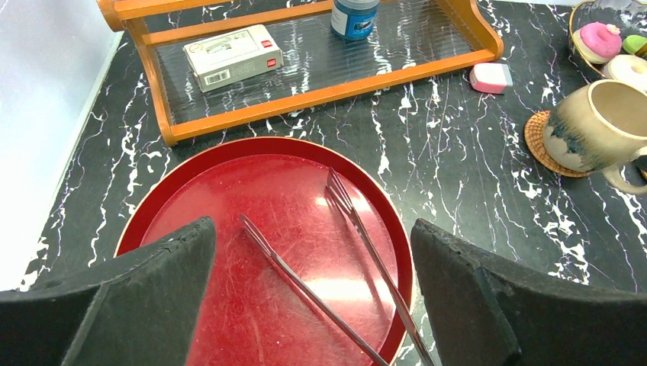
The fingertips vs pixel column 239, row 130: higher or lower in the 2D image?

lower

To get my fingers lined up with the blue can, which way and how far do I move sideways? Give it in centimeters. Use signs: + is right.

+5.0

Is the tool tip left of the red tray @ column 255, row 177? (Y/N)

N

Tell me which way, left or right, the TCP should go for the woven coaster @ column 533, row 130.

right

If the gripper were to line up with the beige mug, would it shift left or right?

right

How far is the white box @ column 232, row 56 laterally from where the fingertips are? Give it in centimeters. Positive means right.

-10.5

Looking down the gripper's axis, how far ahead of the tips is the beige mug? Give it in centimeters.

19.5

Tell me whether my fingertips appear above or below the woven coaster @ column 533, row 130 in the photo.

below

